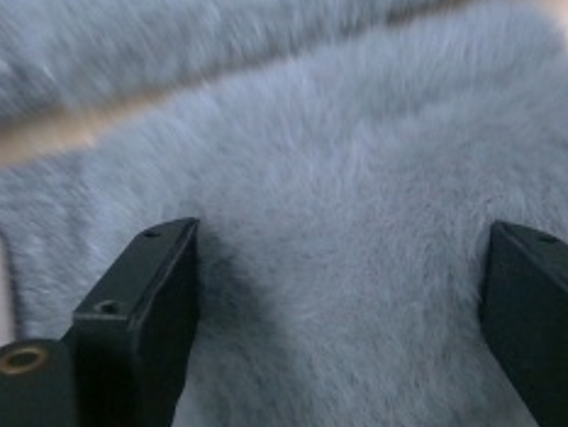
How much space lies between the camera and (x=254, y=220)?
0.09 metres

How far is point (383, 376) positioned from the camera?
87 mm

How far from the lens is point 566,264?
0.07 metres

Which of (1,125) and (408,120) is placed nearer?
(408,120)

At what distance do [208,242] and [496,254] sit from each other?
0.156 ft

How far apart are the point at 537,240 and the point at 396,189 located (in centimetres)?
2.4

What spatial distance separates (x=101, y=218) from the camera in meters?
0.10

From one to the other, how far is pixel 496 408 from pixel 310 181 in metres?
0.05

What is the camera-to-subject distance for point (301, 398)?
84 mm

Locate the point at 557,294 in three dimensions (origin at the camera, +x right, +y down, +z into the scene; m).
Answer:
(0.037, 0.011, 0.071)

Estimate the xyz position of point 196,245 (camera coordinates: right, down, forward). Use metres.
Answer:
(-0.015, 0.005, 0.089)

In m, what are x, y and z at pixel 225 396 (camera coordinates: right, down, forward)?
(-0.009, 0.029, 0.085)

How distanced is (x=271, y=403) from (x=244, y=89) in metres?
0.07

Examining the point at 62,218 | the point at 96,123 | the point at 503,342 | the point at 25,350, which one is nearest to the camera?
the point at 25,350

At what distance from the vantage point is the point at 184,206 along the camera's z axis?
92 millimetres

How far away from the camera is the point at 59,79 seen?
0.388 ft

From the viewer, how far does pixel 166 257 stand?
0.08 metres

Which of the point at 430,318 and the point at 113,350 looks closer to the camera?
the point at 113,350

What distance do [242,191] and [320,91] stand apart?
0.116 ft

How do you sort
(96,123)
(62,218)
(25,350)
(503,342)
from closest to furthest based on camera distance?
1. (25,350)
2. (503,342)
3. (62,218)
4. (96,123)

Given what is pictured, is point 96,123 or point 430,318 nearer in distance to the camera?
point 430,318

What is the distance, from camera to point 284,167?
0.302ft

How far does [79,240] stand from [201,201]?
2.9cm
